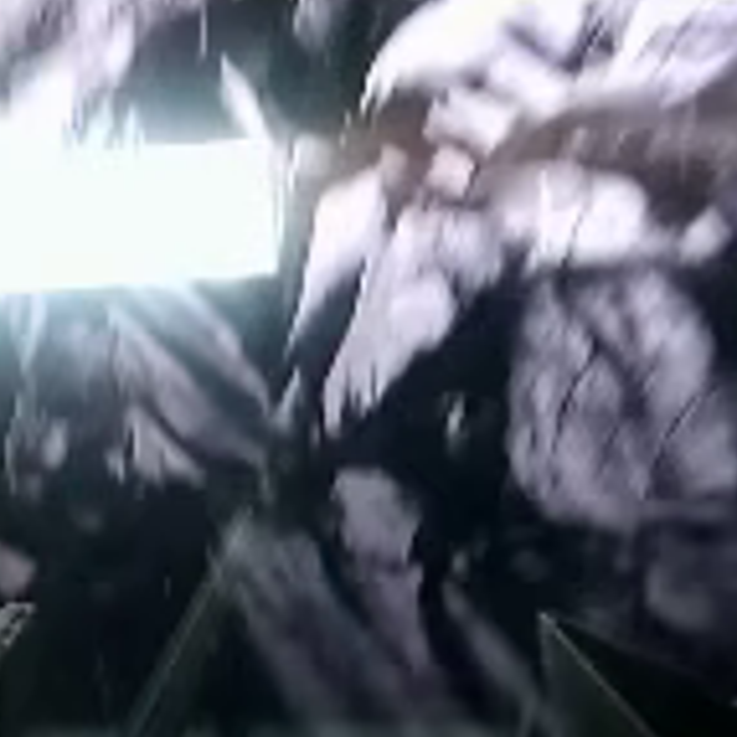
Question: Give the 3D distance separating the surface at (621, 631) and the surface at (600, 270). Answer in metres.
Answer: 0.114

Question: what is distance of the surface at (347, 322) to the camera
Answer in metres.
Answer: 0.344

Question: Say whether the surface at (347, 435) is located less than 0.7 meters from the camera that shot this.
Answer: yes

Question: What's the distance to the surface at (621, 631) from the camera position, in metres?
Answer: 0.367

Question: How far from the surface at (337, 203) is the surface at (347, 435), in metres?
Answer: 0.069

